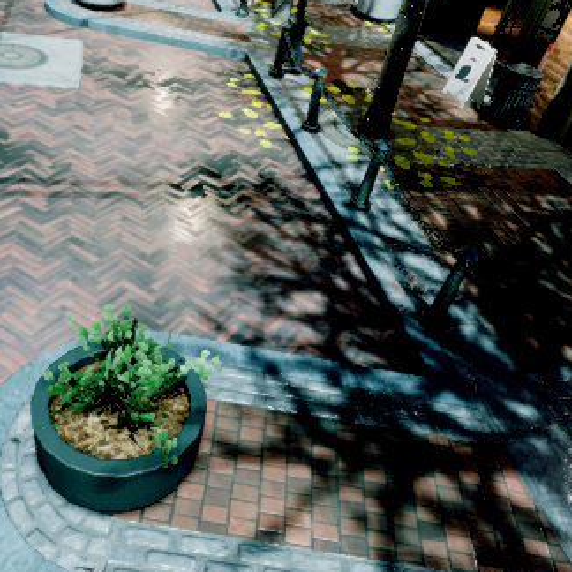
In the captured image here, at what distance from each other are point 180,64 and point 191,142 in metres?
2.85

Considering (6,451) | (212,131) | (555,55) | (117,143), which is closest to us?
(6,451)

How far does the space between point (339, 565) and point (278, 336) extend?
207 cm

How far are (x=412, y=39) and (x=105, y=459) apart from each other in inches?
267

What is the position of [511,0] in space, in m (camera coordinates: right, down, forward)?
(4.00, -5.12, 10.44)

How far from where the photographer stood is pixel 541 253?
6863 millimetres

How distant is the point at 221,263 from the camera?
18.6 feet

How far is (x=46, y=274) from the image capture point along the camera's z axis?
16.4ft

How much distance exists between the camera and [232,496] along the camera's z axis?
11.9 ft

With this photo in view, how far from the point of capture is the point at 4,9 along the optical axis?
10.0 metres

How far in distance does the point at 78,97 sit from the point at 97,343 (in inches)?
217

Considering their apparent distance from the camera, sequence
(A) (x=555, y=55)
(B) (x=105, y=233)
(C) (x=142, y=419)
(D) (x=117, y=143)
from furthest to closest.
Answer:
(A) (x=555, y=55), (D) (x=117, y=143), (B) (x=105, y=233), (C) (x=142, y=419)

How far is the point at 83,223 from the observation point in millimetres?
5698

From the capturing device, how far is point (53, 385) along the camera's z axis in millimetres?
3175

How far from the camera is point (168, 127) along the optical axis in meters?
7.71

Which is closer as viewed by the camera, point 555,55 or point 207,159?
point 207,159

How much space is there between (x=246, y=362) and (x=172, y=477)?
1.38m

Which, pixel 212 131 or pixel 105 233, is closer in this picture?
pixel 105 233

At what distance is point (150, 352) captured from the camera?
3.67m

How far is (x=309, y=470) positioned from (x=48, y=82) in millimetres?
6940

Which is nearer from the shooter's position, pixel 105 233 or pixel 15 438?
pixel 15 438

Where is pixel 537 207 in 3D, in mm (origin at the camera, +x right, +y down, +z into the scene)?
(3326, -1046, 7776)

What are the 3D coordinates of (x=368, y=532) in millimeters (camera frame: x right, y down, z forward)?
(513, 1584, 3665)
